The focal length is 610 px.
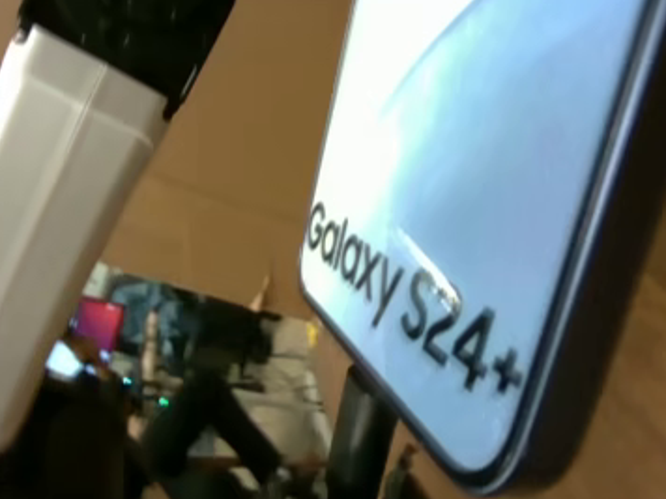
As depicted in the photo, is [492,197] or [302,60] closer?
[492,197]

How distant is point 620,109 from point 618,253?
0.012m

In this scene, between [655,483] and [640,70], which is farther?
[655,483]

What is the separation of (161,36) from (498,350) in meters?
0.189

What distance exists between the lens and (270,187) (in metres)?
0.861

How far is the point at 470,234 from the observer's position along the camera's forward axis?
0.064 m

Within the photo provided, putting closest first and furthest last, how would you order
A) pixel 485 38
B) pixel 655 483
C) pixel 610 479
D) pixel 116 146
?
pixel 485 38 → pixel 116 146 → pixel 655 483 → pixel 610 479

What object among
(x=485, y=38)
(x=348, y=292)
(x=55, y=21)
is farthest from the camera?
(x=55, y=21)

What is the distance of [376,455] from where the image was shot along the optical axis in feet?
0.275

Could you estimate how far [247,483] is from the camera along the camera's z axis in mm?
2041

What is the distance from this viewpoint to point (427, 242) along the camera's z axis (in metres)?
0.072

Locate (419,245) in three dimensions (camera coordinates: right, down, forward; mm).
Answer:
(11, 0, 74)

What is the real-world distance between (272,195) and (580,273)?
0.827 meters

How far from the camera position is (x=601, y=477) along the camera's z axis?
394mm

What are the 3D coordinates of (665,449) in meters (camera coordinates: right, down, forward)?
(0.205, 0.123, 0.358)

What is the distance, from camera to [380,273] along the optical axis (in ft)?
0.271

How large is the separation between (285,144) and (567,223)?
2.667 ft

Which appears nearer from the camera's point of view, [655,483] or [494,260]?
[494,260]

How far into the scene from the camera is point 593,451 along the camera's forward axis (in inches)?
15.98

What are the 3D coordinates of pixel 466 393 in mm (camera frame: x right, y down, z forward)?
(13, 14, 60)

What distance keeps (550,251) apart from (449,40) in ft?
0.116

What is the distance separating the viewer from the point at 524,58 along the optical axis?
6.0cm

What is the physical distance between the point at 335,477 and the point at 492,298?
0.042 metres
